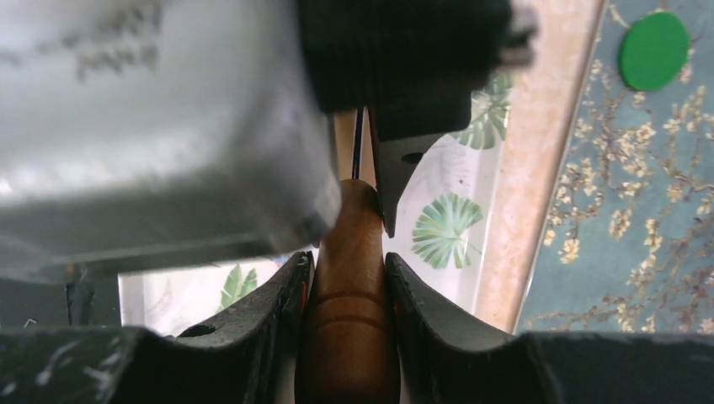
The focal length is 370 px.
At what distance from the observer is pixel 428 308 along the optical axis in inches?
3.56

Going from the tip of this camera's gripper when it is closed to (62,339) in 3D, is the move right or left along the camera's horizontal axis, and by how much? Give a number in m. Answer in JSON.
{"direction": "left", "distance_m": 0.024}

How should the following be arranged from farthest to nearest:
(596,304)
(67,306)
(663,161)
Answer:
(596,304), (663,161), (67,306)

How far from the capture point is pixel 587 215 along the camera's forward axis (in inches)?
13.56

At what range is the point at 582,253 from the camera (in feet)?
1.160

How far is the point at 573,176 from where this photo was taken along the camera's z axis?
33.4 centimetres

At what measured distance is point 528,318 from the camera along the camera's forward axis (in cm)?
36.5

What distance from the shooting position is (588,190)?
1.111 feet

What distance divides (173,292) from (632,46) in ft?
1.480

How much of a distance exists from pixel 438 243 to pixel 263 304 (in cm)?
26.2

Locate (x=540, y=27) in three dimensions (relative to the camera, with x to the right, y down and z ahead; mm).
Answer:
(153, -148, 302)

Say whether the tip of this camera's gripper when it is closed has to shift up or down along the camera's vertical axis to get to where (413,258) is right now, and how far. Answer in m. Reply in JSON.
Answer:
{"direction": "down", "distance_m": 0.029}

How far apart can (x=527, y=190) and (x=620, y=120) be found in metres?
0.103

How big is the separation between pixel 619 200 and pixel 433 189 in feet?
0.608

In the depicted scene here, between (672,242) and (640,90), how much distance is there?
0.160 meters

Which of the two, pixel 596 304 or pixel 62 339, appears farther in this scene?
pixel 596 304

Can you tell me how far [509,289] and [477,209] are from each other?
0.303ft

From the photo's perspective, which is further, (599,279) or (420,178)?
(599,279)

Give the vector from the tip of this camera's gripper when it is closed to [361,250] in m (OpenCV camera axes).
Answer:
(0.006, -0.004, -0.018)

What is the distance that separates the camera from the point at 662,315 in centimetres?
38.1

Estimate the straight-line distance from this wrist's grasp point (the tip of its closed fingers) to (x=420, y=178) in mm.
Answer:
184

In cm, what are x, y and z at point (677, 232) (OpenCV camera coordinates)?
(32.0, 2.8, 35.9)

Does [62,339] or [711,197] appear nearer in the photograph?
[62,339]

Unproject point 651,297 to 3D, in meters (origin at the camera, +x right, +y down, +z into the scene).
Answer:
(0.306, 0.097, 0.375)

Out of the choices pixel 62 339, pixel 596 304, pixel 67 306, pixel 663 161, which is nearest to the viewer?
pixel 62 339

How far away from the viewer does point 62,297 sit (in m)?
0.305

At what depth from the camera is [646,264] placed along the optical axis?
1.194 ft
